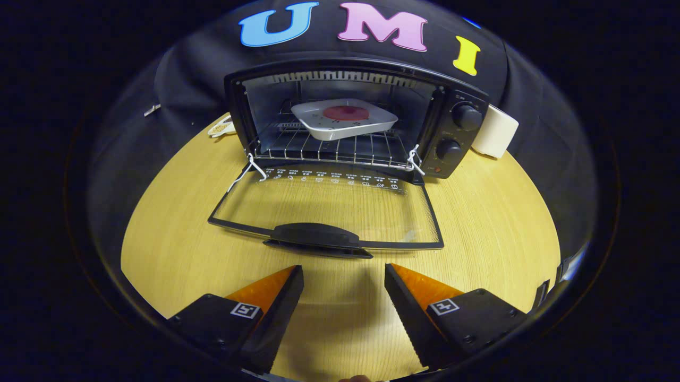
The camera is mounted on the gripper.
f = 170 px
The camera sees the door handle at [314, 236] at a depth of 15.2 cm.
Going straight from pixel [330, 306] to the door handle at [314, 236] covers 8.7 cm.
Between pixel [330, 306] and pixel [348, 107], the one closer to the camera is pixel [330, 306].
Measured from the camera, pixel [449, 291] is 8.1 cm away.
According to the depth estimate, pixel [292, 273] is 12.6 cm from the camera.
